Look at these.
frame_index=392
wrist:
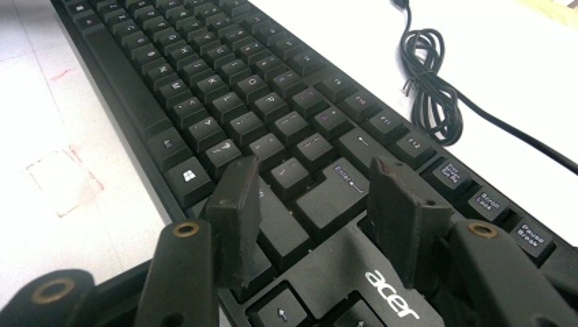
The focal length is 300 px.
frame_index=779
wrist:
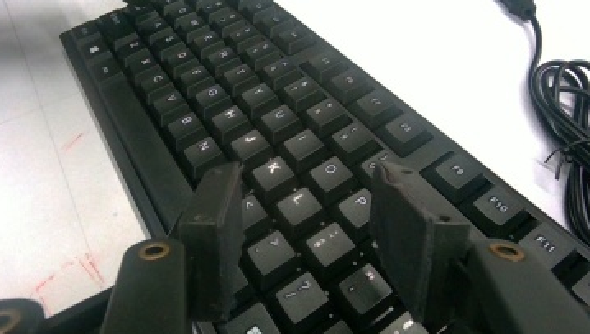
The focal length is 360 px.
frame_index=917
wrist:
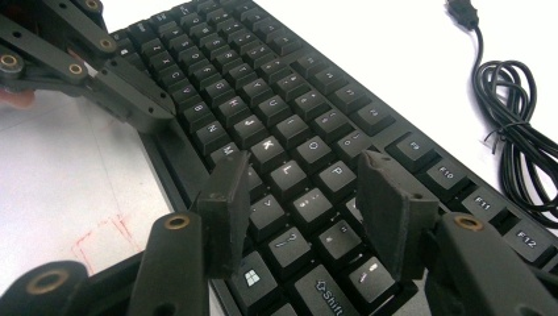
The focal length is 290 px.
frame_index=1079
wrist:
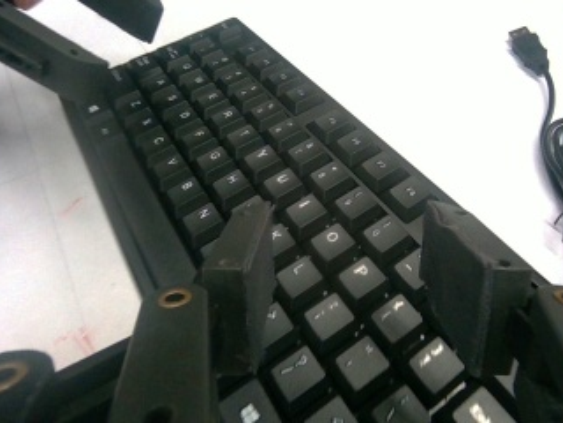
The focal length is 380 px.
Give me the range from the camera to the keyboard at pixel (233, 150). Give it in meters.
0.191 m.

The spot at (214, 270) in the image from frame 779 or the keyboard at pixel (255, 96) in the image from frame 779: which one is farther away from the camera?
The keyboard at pixel (255, 96) in the image from frame 779.

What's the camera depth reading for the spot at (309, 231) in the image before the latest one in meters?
0.125 m.

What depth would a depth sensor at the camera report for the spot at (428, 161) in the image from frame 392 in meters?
0.144 m.

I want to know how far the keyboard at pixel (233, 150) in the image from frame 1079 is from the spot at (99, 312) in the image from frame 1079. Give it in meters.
0.093 m.

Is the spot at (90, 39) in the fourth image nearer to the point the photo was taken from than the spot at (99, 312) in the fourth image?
Nope.

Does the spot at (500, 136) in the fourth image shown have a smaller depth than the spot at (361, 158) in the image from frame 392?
Nope.

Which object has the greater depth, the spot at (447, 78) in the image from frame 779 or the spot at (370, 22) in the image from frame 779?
The spot at (370, 22) in the image from frame 779.

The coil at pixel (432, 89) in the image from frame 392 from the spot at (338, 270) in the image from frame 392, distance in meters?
0.135 m.

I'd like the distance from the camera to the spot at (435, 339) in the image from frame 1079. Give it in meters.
0.122 m.

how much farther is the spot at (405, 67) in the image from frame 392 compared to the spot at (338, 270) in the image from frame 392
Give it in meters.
0.103 m.

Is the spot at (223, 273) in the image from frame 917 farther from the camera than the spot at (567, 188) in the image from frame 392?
Nope.

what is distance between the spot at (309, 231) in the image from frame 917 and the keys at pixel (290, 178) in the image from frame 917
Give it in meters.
0.026 m.

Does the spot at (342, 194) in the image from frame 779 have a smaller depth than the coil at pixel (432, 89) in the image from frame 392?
Yep.

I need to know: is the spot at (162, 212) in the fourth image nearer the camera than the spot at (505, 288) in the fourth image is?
Nope.

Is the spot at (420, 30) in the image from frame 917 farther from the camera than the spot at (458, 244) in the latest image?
Yep.

